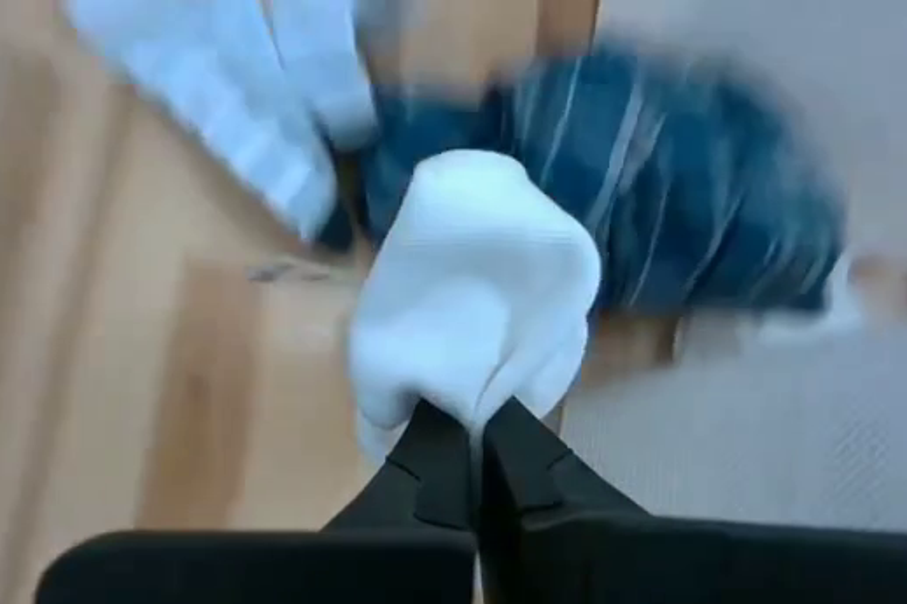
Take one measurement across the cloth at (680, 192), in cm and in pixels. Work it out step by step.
True span: about 21.9 cm
Edge pixels: (381, 120), (842, 232)
Apparent span = sqrt((842 - 381)^2 + (232 - 120)^2) = 474 px
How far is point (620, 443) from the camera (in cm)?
26.0
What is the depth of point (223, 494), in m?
0.248
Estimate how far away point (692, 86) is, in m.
0.250
